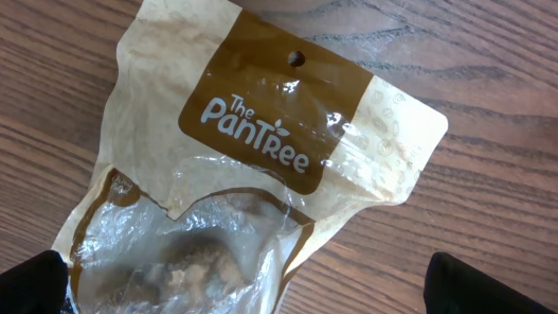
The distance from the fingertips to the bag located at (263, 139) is seventy-two millimetres.
